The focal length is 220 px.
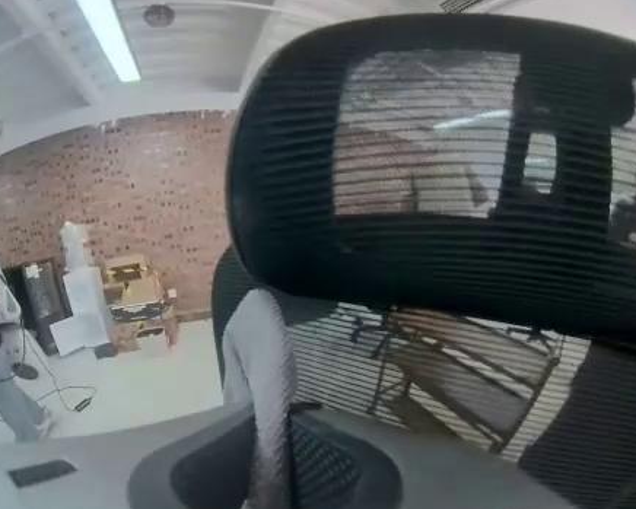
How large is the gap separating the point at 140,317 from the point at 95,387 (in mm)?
695

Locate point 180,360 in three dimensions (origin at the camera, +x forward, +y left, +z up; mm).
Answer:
(1413, 1094, -843)

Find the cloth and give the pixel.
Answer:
[261, 404]

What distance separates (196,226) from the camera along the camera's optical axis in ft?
6.493

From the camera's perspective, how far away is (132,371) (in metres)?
1.170

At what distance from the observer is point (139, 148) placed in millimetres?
1662

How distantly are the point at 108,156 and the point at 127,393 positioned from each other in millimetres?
2170

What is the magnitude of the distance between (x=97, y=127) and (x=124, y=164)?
54.4 cm

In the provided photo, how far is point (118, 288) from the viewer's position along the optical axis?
139.2 centimetres

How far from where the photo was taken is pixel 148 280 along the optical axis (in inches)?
60.03

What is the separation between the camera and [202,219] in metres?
1.995

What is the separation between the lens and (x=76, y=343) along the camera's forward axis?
120.3cm

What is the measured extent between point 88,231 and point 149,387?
166.3 cm

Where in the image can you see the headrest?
(460, 171)

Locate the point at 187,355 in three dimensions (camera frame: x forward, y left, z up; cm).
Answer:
(149.9, 107.3, -82.5)

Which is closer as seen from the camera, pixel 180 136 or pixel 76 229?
pixel 76 229

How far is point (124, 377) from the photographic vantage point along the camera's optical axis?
3.577 feet
